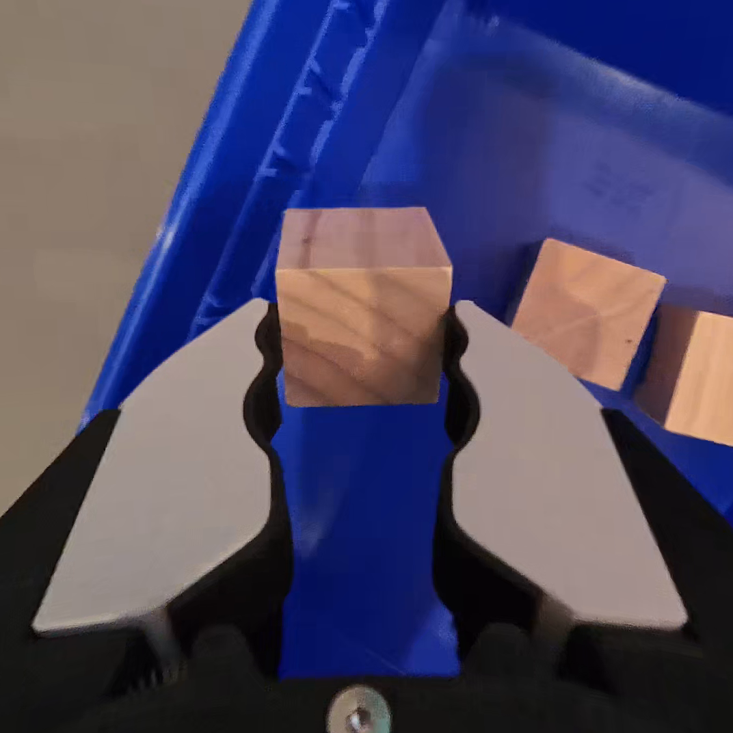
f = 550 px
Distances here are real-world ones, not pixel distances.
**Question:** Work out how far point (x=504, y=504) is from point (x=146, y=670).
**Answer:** Point (x=504, y=504) and point (x=146, y=670) are 4.9 centimetres apart.

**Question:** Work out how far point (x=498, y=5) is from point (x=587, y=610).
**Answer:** Point (x=498, y=5) and point (x=587, y=610) are 20.3 centimetres apart.

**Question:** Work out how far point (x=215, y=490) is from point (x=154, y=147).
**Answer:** Point (x=215, y=490) and point (x=154, y=147) are 20.3 centimetres apart.

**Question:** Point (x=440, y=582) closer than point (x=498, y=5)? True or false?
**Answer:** true

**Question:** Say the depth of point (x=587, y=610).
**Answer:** The camera's distance to point (x=587, y=610) comes out to 6.5 centimetres.

